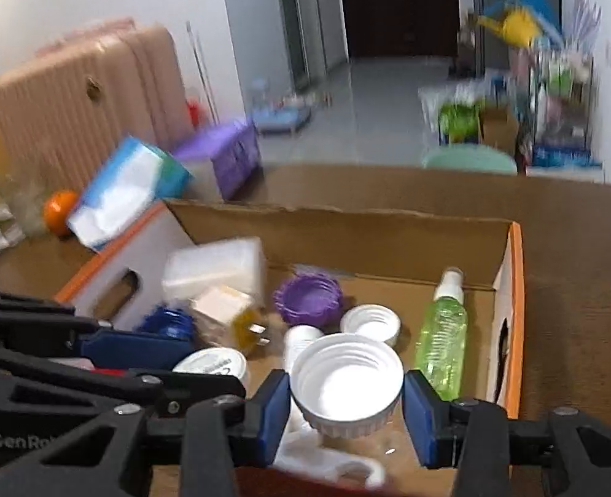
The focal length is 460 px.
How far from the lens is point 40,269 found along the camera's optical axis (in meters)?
0.52

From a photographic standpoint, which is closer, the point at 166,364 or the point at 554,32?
the point at 166,364

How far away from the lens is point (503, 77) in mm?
2476

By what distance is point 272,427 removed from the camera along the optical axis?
101 millimetres

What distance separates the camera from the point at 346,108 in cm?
334.8

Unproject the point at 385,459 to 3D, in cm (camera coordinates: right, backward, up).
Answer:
(4.7, -25.2, -12.7)

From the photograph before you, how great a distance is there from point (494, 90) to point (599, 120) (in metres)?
0.99

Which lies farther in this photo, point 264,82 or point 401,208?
point 264,82

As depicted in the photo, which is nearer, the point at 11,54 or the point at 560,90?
the point at 560,90

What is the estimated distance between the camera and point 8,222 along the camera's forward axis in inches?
25.43

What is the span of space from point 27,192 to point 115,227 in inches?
10.74

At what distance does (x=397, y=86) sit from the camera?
12.117 ft

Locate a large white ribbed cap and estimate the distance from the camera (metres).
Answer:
(347, 386), 0.144 metres

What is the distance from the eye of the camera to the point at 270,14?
10.061 ft

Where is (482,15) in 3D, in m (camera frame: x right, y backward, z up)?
(1.037, -2.374, 1.440)

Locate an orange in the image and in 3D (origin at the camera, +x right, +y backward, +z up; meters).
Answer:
[60,211], at (-0.335, -0.559, 0.054)

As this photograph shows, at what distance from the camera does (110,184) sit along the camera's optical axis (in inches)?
19.08

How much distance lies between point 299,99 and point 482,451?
3435mm

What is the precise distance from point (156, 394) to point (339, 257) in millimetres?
265
